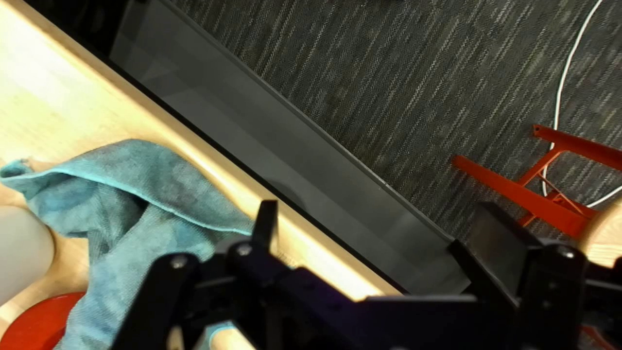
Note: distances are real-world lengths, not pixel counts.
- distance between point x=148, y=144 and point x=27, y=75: 5.1 inches
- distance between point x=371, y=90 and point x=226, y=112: 21.3 inches
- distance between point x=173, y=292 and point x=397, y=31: 51.5 inches
